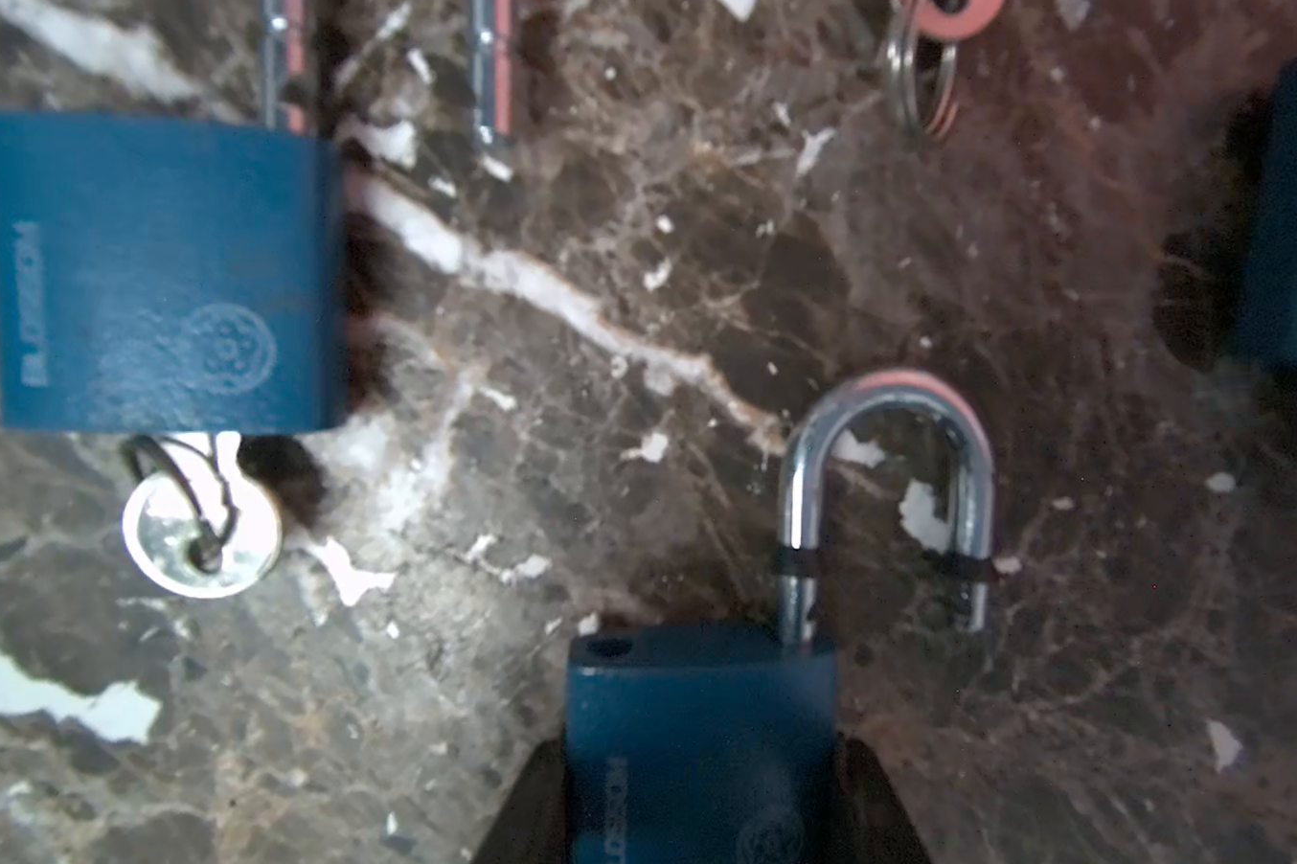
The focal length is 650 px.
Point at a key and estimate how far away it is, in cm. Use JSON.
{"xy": [204, 526], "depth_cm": 8.4}
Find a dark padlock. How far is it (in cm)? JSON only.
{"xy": [166, 231], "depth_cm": 7.4}
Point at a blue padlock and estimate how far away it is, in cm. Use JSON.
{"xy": [702, 706], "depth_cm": 7.9}
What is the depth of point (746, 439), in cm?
9.5
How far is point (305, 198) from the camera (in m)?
0.078
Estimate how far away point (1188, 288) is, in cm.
9.7
